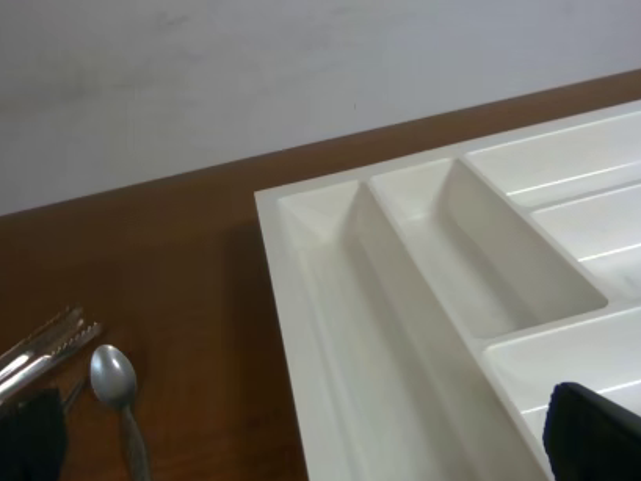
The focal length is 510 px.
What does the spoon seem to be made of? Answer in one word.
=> Metal
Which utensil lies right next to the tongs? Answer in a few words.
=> A spoon
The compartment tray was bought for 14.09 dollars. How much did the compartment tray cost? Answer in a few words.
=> 14.09 dollars
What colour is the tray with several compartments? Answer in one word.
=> White
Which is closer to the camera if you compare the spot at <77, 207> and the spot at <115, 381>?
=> spot at <115, 381>
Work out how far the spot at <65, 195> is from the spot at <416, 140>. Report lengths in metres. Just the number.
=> 0.423
